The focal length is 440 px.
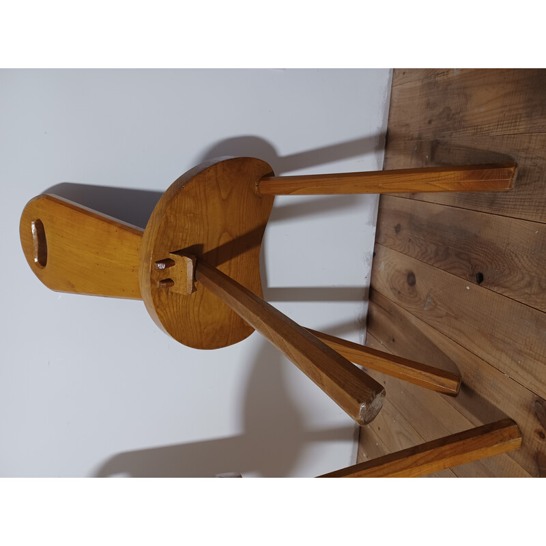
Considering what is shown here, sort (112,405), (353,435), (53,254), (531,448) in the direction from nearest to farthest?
(531,448)
(53,254)
(112,405)
(353,435)

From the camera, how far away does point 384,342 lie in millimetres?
1152

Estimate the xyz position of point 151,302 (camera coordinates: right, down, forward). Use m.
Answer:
(-0.20, 0.05, 0.72)

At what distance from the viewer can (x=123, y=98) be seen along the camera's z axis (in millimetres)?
914

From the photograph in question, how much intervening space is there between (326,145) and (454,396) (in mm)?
617

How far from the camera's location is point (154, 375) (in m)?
1.11

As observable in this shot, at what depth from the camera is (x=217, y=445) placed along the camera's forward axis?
1210 mm

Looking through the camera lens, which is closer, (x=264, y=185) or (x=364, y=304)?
(x=264, y=185)

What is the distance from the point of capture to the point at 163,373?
3.65 feet

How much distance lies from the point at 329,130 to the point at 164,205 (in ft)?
1.66

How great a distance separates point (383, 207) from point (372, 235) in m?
0.08

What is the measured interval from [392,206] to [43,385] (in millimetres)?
929

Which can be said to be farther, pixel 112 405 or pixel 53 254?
pixel 112 405

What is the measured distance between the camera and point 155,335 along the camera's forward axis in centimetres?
108

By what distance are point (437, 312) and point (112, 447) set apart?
86 cm

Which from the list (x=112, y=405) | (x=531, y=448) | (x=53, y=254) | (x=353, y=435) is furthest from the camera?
(x=353, y=435)

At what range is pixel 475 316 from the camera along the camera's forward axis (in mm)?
829

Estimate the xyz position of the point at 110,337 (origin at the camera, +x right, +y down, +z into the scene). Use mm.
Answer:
(-384, 152, 1047)

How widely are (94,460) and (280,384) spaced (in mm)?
512

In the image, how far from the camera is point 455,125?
0.84 meters

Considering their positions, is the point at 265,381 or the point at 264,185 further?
the point at 265,381

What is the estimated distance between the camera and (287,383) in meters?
1.23

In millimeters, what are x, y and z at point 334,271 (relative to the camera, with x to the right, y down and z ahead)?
(162, -4, 1166)
